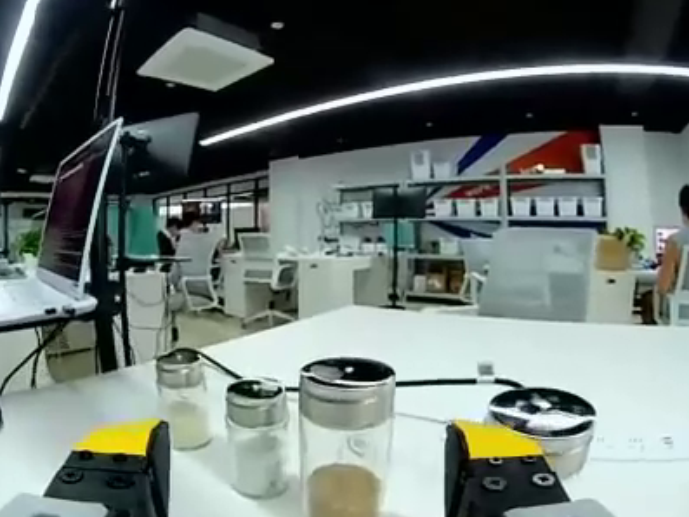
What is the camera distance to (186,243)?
266.8 centimetres

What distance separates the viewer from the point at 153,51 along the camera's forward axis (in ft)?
8.326

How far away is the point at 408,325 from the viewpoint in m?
0.818

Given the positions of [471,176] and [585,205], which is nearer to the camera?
[585,205]

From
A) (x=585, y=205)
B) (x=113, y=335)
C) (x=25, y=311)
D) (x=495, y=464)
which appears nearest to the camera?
(x=495, y=464)

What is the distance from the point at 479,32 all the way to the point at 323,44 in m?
1.400

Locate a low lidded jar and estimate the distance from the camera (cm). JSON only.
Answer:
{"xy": [542, 427], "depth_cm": 12.0}

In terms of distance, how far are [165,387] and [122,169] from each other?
1.591m

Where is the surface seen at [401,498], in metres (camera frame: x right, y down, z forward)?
(0.048, 0.182, 0.234)

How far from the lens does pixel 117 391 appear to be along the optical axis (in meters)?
0.391

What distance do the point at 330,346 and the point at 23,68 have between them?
373.5 cm

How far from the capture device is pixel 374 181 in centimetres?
521.3

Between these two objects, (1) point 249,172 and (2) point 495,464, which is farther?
(1) point 249,172

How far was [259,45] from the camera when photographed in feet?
8.563

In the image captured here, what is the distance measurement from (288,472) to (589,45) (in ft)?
12.693

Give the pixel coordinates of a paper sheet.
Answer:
[643, 445]

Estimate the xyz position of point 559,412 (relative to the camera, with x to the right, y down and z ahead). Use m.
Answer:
(0.095, 0.066, 0.130)

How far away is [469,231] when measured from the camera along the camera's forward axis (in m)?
4.767

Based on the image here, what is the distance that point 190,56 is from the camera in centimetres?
250.6
